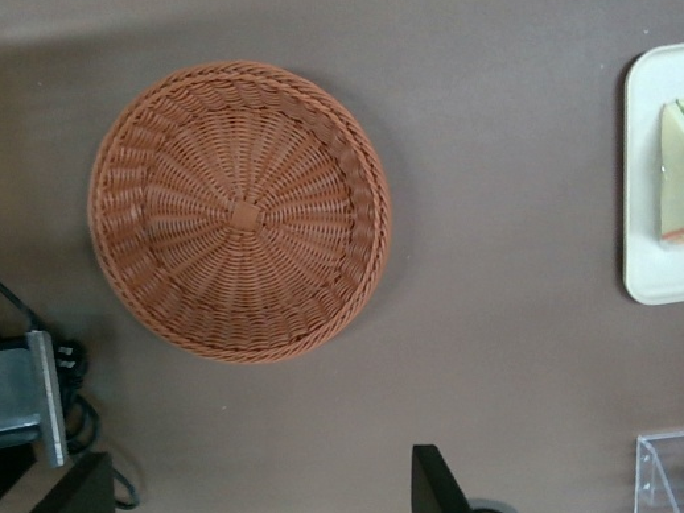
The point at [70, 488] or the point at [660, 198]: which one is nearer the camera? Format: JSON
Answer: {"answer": "point at [70, 488]"}
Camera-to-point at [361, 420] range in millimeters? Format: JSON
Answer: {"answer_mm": 602}
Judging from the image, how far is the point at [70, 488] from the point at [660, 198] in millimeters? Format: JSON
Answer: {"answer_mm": 596}
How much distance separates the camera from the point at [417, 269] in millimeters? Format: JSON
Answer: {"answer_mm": 561}
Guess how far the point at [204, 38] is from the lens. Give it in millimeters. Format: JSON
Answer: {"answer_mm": 508}
